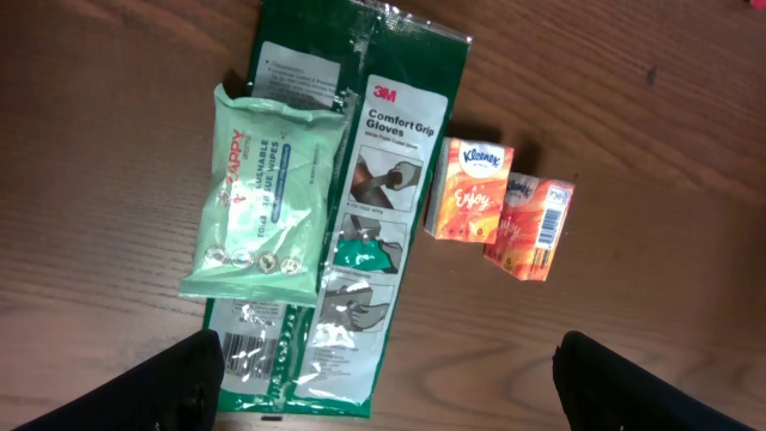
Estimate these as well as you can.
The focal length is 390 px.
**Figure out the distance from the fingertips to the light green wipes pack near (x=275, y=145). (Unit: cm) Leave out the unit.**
16.4

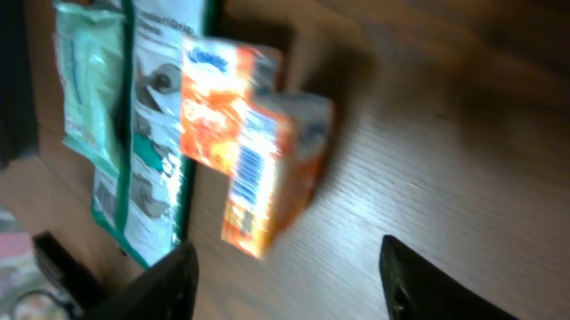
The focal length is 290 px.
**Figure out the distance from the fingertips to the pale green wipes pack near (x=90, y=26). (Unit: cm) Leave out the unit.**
21.8

